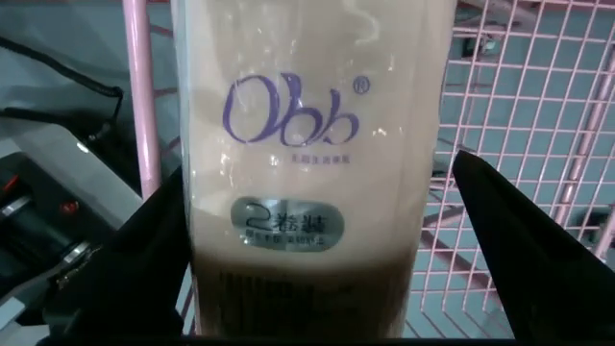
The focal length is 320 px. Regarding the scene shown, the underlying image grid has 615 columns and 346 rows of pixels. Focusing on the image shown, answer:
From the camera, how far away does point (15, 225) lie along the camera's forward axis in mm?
657

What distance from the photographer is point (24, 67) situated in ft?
2.394

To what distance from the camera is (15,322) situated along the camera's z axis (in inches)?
27.22

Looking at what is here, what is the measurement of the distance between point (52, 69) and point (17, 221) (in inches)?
13.89

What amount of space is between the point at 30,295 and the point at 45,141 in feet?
1.237

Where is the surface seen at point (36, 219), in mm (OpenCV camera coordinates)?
(-560, 98, 651)

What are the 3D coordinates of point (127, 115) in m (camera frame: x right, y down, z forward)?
(-0.431, -0.138, 0.760)

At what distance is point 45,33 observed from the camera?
72.1cm

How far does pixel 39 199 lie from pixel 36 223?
0.067 metres

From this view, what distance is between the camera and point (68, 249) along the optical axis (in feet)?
2.195

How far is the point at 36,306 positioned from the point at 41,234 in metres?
0.174

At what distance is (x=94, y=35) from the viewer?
28.41 inches

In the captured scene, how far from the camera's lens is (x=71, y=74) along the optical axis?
71.4 cm

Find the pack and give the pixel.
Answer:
[307,192]

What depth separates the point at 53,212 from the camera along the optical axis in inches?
25.09
